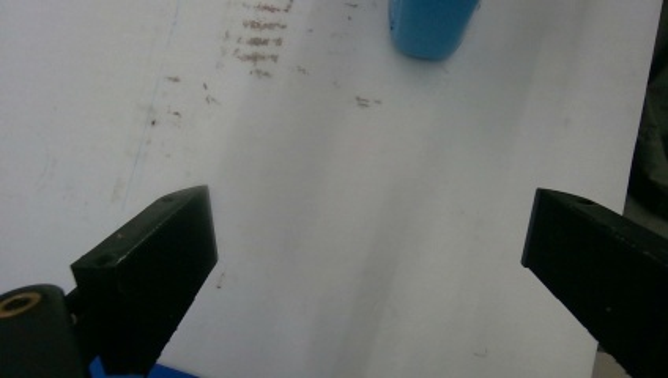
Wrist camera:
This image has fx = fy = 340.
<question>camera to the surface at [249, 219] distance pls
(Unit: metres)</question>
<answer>Looks like 0.214 m.</answer>
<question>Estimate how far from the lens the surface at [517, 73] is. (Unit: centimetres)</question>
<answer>About 21.0 cm from the camera.</answer>
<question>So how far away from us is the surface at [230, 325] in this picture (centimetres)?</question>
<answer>The depth is 20.9 cm.</answer>
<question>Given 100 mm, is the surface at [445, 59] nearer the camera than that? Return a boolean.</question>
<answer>False</answer>
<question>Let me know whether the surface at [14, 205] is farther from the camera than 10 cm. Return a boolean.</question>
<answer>True</answer>
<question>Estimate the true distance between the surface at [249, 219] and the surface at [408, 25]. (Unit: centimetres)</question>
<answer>Around 14.5 cm, point to point.</answer>
